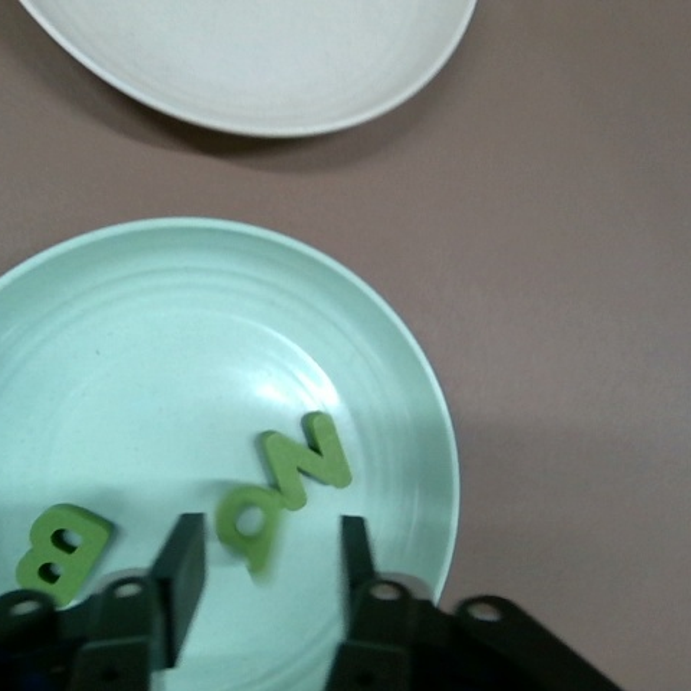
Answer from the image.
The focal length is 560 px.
In 3D, how far are the fingertips from the mint plate seen at (15, 360)?

That's about 0.109 metres.

